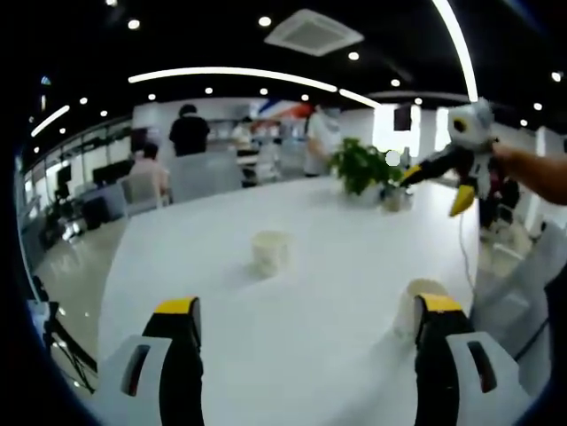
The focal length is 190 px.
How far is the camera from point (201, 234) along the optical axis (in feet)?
1.866

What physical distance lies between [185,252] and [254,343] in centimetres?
35.9

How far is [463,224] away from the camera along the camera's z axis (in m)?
0.660

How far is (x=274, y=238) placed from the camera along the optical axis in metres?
0.403

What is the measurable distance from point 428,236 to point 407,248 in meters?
0.153

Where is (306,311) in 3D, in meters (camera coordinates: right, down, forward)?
(0.005, 0.168, 0.311)

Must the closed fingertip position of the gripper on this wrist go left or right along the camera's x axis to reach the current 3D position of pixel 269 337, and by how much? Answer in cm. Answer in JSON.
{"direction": "left", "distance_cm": 5.1}

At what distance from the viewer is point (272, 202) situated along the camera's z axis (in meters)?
0.878

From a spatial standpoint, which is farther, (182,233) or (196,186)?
(196,186)

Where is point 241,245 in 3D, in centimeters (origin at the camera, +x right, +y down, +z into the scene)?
(-17.8, 7.7, 52.1)

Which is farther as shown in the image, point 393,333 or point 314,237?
point 314,237

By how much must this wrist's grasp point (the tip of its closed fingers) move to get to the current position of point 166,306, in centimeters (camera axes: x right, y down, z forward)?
(-7.7, 0.0, -4.5)

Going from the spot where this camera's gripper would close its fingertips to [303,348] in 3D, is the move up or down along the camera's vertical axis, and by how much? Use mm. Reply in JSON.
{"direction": "down", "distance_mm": 147}

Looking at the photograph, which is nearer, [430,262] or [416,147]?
[430,262]

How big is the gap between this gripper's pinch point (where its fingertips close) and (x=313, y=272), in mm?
302

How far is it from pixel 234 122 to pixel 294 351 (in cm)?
536.9

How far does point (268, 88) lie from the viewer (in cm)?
447.5

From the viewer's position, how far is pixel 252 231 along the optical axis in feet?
1.977

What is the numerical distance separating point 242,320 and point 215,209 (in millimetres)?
622

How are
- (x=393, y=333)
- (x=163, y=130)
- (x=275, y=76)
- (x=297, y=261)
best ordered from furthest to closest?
(x=163, y=130) → (x=275, y=76) → (x=297, y=261) → (x=393, y=333)

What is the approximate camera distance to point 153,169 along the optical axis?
1.353m

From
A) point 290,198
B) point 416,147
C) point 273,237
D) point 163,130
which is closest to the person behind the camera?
point 273,237

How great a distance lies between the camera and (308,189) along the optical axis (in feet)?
3.684

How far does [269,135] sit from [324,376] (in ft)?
18.300

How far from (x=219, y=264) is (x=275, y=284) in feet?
0.521

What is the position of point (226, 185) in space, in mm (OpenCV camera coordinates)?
(-467, -197, 1071)

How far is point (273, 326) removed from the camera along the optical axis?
0.913 ft
